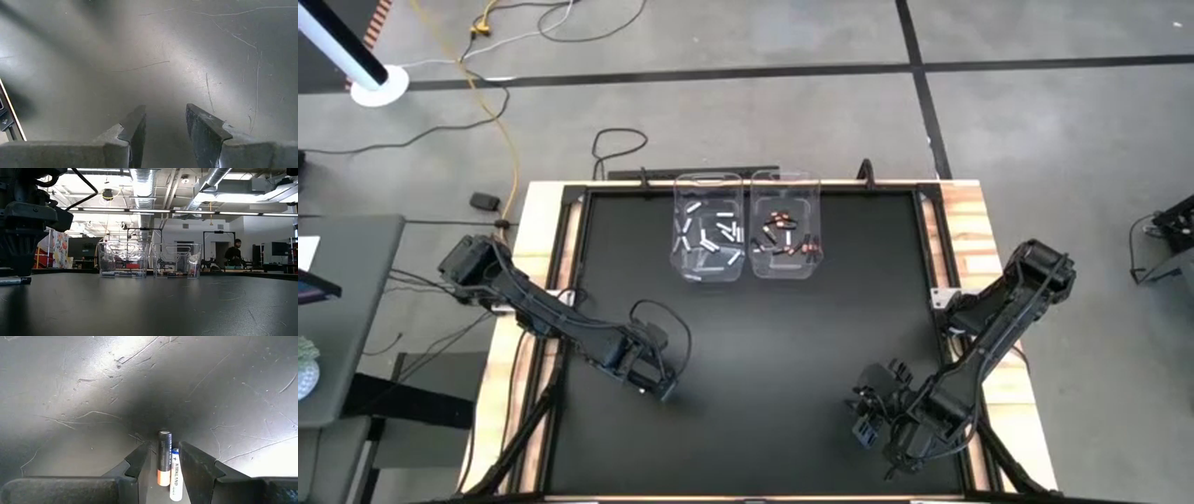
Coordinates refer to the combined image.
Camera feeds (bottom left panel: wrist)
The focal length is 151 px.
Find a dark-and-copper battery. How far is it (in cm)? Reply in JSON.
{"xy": [164, 457], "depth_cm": 11.2}
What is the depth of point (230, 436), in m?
0.128
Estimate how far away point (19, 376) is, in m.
0.108
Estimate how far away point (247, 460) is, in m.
0.134
